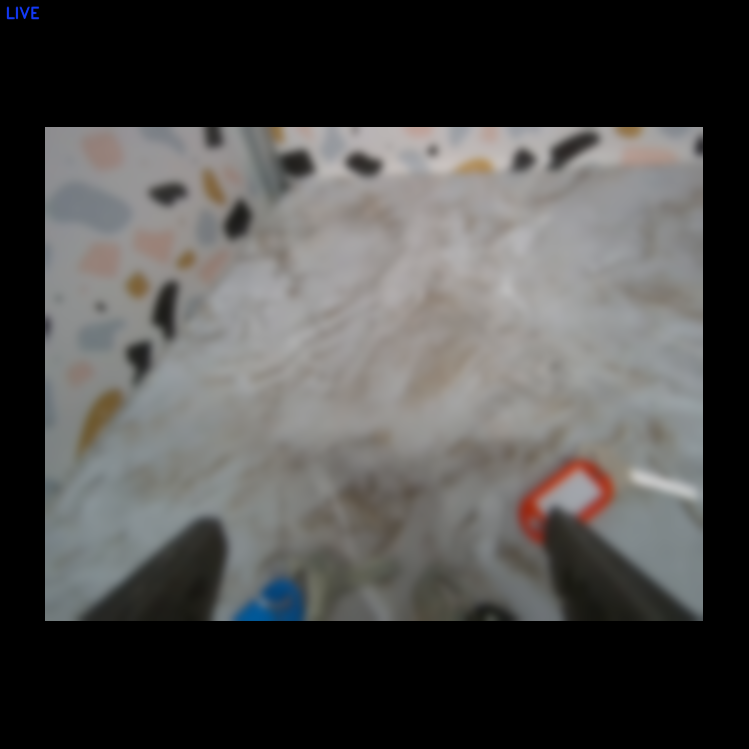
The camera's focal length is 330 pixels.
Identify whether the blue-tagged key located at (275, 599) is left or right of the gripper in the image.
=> left
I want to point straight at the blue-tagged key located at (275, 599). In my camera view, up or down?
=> down
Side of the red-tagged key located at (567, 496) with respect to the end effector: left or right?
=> right
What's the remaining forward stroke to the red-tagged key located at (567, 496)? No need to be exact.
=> 5 centimeters
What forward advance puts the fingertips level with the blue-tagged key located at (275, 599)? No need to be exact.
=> 2 centimeters
